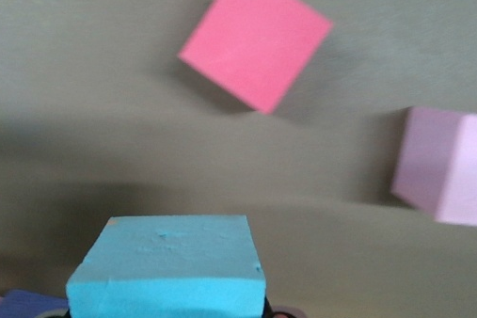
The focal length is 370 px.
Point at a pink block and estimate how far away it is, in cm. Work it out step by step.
Position in the image: (257, 36)
Edge pixels: (209, 8), (300, 71)
Span in the image = sqrt((300 - 209)^2 + (71 - 8)^2) = 111 px
Real span ≈ 6.0 cm
Depth = focal length * real span / span in the image = 370 * 6.0 / 111 = 20.0 cm
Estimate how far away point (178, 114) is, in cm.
26.5
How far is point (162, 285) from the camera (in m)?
0.110
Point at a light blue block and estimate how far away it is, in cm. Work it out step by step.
Position in the image: (165, 293)
Edge pixels: (68, 295), (264, 295)
Span in the image = 264 - 68 = 196 px
Real span ≈ 6.1 cm
Depth = focal length * real span / span in the image = 370 * 6.1 / 196 = 11.5 cm
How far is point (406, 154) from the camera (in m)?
0.253
